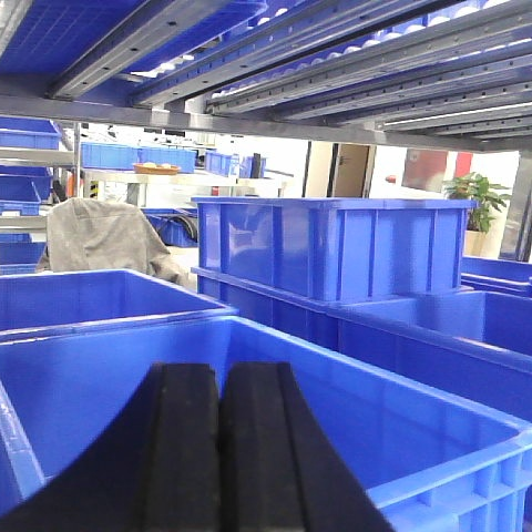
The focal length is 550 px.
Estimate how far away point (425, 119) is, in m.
1.154
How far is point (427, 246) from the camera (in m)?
0.919
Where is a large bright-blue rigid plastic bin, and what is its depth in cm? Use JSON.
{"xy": [326, 249], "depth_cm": 81.3}
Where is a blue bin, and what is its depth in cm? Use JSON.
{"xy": [493, 351], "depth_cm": 57.2}
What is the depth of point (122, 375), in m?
0.642
